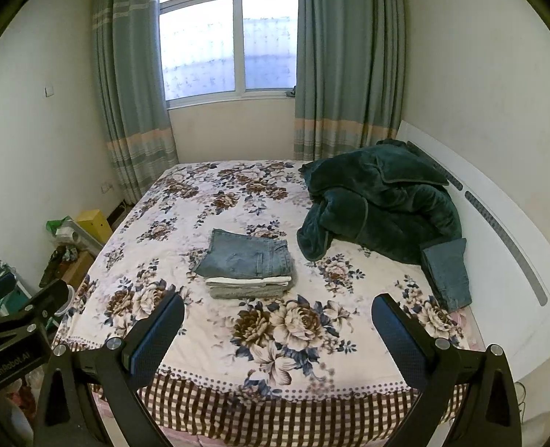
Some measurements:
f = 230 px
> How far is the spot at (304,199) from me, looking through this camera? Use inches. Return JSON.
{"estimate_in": 51.1}
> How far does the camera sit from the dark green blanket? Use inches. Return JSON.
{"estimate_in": 37.3}
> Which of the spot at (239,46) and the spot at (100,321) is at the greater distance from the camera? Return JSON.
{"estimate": "spot at (239,46)"}
